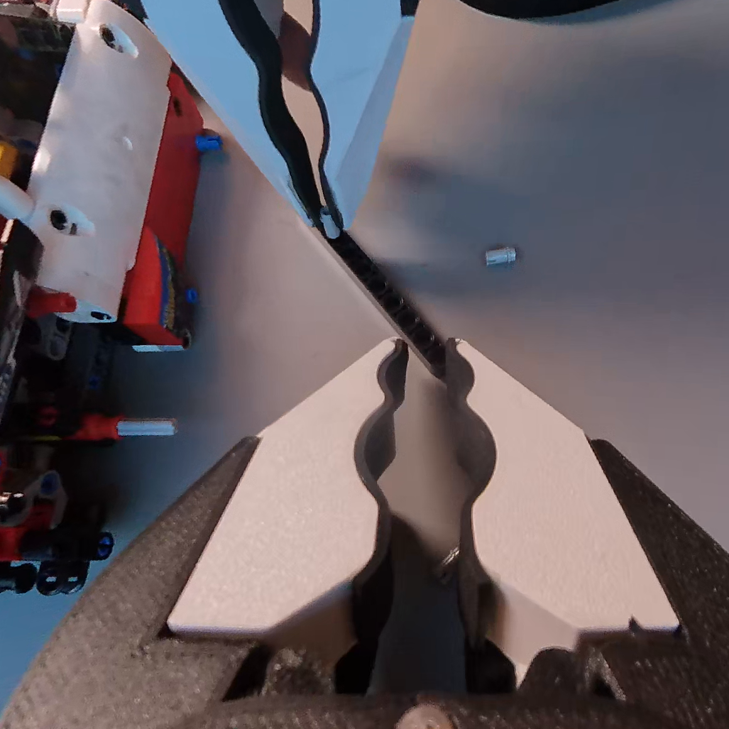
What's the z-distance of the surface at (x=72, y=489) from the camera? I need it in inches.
Around 6.5 in.
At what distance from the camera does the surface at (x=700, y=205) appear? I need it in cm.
It's about 16.8 cm away.
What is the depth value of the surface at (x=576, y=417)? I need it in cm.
Approximately 14.8 cm.
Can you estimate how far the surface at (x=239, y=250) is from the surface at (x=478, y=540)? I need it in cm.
Straight line: 14.6 cm.
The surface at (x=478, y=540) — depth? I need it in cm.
Estimated at 7.3 cm.
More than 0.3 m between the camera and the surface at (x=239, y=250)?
No
